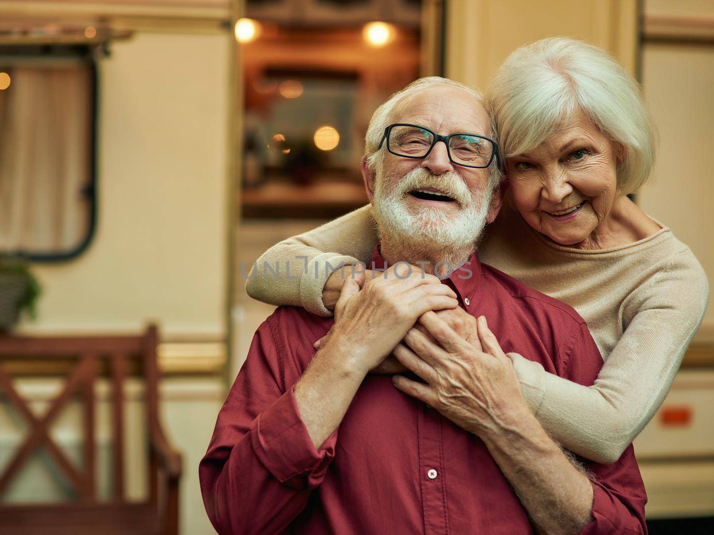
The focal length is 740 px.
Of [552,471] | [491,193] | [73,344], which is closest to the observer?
[552,471]

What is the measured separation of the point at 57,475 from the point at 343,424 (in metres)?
2.34

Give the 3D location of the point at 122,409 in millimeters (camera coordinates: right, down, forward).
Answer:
(-1012, 612, 3175)

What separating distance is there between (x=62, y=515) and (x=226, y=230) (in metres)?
1.36

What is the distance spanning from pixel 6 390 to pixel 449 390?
247cm

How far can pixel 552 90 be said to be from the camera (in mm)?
1368

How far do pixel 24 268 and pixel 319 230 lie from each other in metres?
1.99

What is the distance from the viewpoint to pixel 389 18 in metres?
4.33

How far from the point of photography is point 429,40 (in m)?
3.61

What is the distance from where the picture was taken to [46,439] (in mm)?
3116

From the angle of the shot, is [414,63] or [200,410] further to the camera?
[414,63]

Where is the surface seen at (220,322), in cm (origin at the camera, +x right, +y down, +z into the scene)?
(-62, 25, 334)

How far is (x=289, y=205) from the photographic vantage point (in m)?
5.73

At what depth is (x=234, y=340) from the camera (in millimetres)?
3413

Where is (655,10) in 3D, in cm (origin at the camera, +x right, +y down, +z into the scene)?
(141, -122, 350)

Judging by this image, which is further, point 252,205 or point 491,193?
point 252,205

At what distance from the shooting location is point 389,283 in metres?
1.33

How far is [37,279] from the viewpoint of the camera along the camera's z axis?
3194 mm

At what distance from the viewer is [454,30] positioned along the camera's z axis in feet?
11.5

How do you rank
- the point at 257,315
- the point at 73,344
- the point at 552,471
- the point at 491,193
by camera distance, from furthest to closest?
the point at 257,315 → the point at 73,344 → the point at 491,193 → the point at 552,471

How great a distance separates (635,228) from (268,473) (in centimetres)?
91

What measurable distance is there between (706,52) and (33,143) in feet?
10.4

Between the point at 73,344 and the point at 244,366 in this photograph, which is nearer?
the point at 244,366
